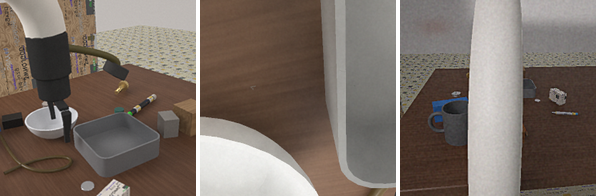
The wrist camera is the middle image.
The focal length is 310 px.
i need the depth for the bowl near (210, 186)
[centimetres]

16.7 centimetres

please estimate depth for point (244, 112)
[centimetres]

14.3 centimetres

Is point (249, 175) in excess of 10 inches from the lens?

No

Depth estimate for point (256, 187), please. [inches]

6.7 inches

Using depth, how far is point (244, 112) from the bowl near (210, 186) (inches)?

2.0 inches

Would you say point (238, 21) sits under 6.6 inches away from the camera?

Yes

